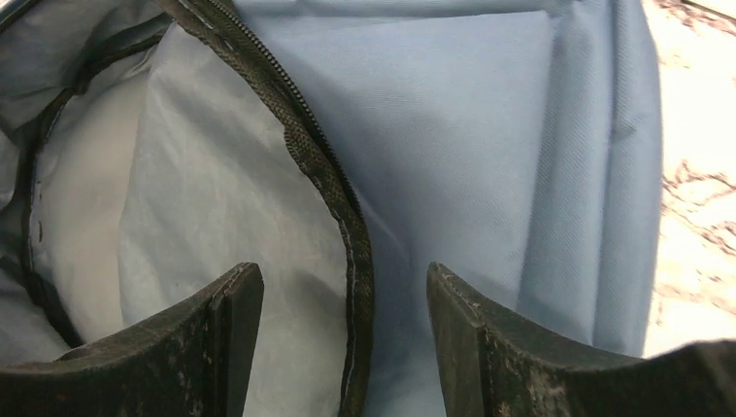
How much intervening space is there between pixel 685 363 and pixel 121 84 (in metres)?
0.358

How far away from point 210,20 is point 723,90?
266 millimetres

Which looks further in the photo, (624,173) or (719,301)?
(719,301)

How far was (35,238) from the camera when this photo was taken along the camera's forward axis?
1.056 feet

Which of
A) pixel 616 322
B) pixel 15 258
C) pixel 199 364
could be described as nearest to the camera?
pixel 199 364

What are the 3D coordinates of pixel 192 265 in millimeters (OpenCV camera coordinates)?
(-84, 27, 198)

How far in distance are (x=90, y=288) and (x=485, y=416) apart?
0.318 metres

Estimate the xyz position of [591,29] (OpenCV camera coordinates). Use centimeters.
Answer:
(10.0, -8.0, 19.1)

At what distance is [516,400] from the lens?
66 millimetres

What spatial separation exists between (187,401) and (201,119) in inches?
5.40

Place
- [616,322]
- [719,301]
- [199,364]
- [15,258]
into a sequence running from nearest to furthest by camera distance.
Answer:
[199,364] < [616,322] < [719,301] < [15,258]

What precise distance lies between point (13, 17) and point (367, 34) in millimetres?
205

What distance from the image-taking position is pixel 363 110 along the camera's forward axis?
0.195 metres

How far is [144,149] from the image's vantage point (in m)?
0.199

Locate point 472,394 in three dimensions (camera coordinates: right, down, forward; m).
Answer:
(0.022, 0.039, 0.088)

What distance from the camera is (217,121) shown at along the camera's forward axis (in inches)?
7.32

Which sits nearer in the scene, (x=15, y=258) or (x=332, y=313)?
(x=332, y=313)

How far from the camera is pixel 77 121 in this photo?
31.3 centimetres

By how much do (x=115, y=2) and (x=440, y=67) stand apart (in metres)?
0.213

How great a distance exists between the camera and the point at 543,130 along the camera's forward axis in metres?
0.188

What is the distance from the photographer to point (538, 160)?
0.614 ft

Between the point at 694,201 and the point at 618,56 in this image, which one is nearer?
the point at 618,56

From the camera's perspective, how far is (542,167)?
0.187m
